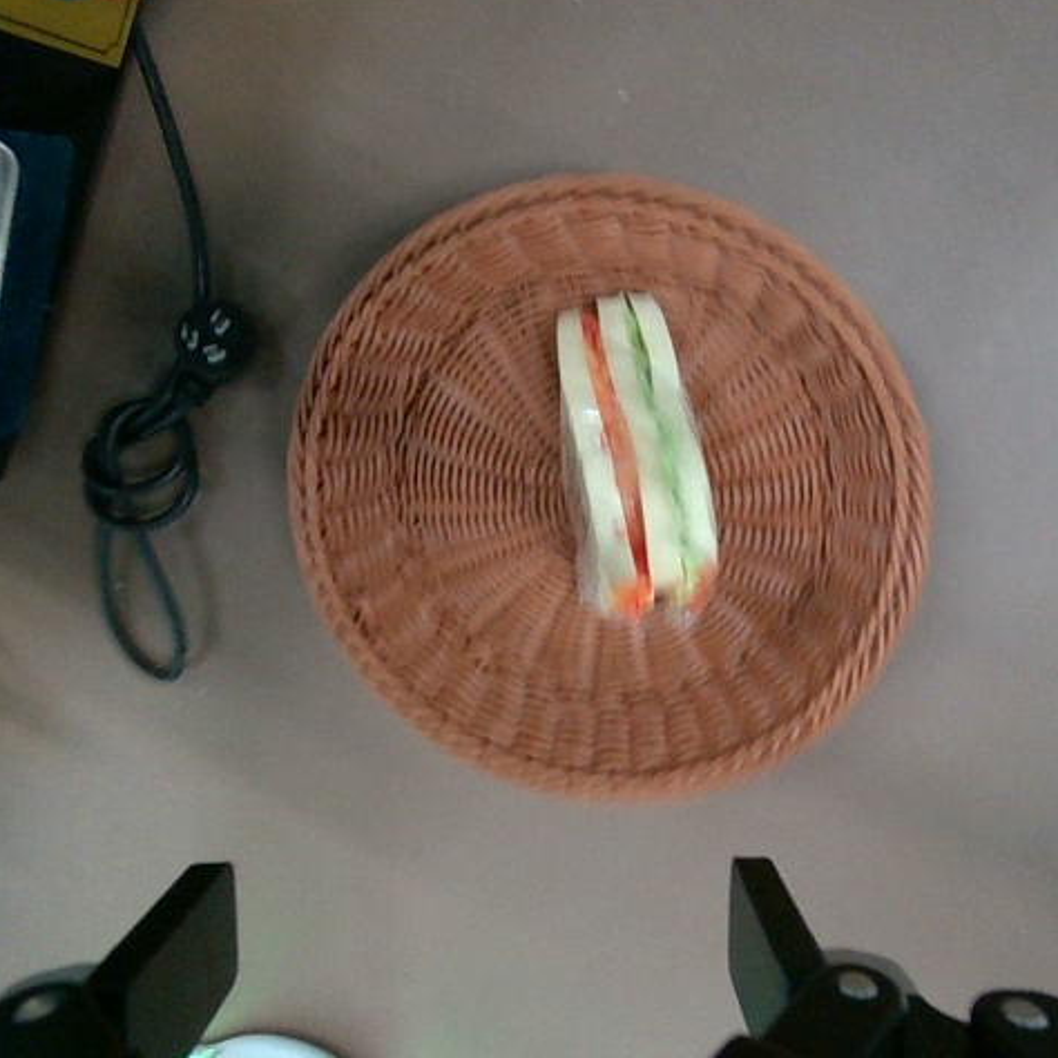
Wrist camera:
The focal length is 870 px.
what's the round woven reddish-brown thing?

It's a wicker basket.

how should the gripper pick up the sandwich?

gently, by the sides, without squashing it

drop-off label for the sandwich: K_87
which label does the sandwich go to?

The sandwich goes to K_87.

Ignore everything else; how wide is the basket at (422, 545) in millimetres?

291 millimetres

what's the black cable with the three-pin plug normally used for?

supplying mains power to a device

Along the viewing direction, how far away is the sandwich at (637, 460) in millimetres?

341 millimetres

